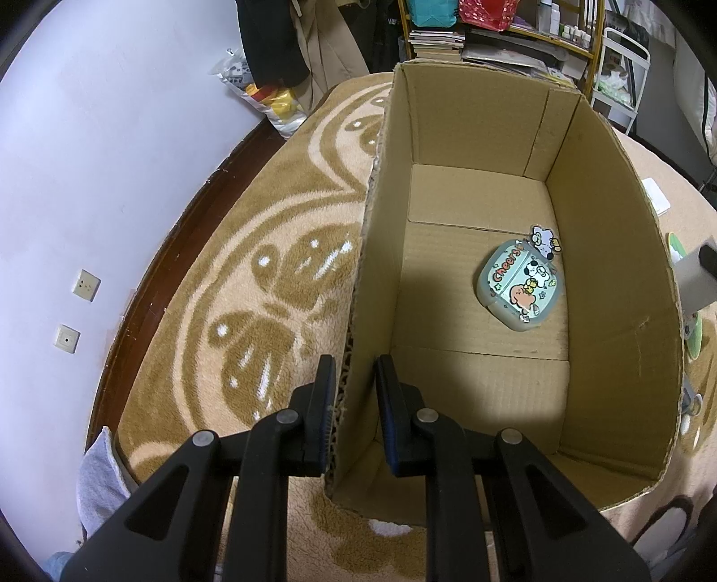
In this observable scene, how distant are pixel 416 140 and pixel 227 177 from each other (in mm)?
1003

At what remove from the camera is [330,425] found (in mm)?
79

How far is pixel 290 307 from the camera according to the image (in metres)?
0.23

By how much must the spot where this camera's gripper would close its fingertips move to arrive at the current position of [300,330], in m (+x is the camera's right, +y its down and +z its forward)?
(-0.042, -0.005, 0.084)

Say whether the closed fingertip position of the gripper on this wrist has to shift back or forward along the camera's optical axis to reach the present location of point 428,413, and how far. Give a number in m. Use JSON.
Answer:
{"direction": "back", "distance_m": 0.054}

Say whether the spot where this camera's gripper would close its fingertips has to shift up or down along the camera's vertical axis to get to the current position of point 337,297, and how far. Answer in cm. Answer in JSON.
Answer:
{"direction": "up", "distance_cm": 3.1}

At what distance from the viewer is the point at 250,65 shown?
2.059ft

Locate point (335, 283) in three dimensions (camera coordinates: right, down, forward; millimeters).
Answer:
(-15, -8, 223)

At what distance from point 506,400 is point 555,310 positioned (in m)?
0.08

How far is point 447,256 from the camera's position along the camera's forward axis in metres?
0.20

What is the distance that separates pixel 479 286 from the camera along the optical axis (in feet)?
0.57

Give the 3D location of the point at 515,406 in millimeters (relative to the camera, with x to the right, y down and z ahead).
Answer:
(107, 76, 150)

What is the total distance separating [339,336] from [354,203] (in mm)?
130

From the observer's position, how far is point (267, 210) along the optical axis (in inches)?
11.05

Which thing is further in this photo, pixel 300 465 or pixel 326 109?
pixel 326 109

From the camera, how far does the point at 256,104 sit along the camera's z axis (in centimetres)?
80.8

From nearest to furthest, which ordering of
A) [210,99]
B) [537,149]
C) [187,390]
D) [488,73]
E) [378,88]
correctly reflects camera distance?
1. [488,73]
2. [537,149]
3. [187,390]
4. [378,88]
5. [210,99]

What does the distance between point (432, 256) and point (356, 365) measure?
0.13 metres

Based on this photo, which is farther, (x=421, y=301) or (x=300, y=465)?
(x=421, y=301)

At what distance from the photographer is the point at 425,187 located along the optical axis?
222 millimetres

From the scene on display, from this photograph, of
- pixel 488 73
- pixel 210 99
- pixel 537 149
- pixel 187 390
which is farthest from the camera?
pixel 210 99

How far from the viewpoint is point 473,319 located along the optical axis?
178mm

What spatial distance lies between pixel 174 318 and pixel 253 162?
1.00m

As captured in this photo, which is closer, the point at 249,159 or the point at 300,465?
the point at 300,465

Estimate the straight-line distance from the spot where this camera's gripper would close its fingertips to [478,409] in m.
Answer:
0.10

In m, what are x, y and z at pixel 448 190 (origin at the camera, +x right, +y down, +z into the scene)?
(0.081, -0.088, 0.217)

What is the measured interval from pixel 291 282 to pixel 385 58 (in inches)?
39.97
